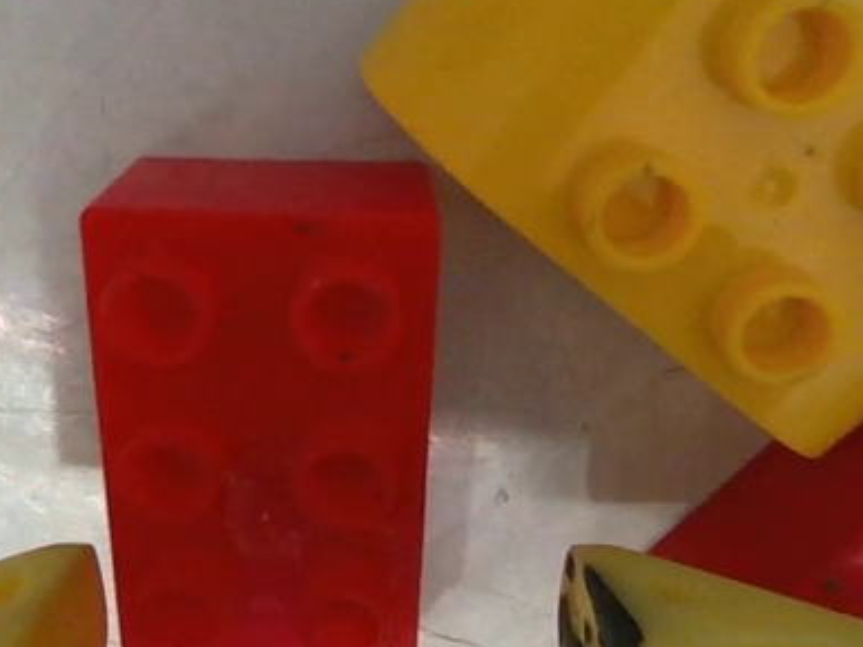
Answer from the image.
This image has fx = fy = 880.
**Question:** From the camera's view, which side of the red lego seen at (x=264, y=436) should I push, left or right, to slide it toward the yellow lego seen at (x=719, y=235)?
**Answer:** left

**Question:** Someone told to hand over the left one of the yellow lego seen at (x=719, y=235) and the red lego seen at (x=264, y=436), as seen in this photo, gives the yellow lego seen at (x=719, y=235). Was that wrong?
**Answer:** yes

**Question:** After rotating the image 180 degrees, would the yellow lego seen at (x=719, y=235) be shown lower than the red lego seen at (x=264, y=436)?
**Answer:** yes

